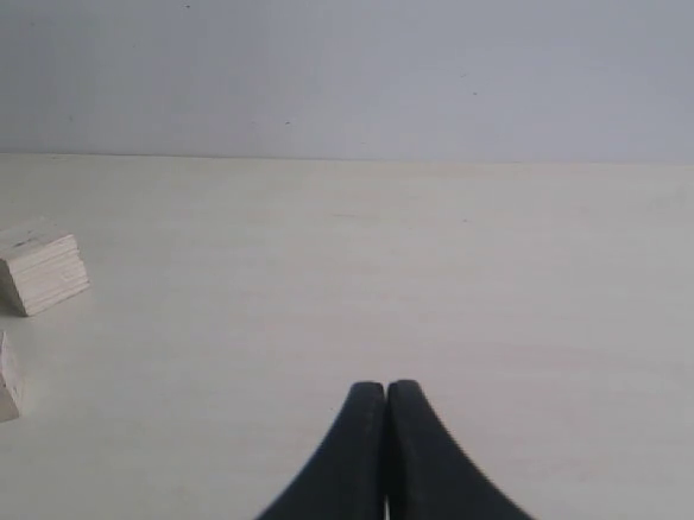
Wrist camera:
From the fingertips, how far forward (along the gripper axis) is the wooden cube? -> Roughly 0.301 m.
What's the horizontal offset of the wooden cube from the tool tip in this view? -> Roughly 0.241 m to the left for the wooden cube.
